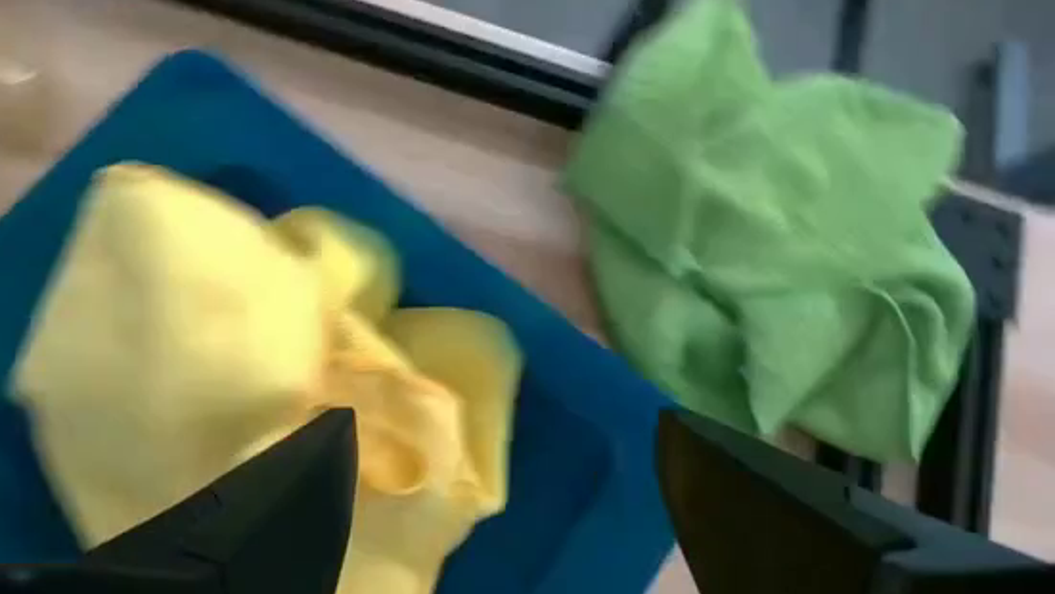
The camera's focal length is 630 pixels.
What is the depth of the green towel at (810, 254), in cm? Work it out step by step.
True size ≈ 20.7 cm
Endpoints: (585, 130), (966, 340)
Apparent size = √((966 − 585)² + (340 − 130)²) = 435 px
Depth = focal length × true size / apparent size = 630 × 20.7 / 435 = 30.0 cm
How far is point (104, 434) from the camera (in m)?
0.18
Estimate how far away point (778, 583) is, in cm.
7.3
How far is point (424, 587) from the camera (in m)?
0.21
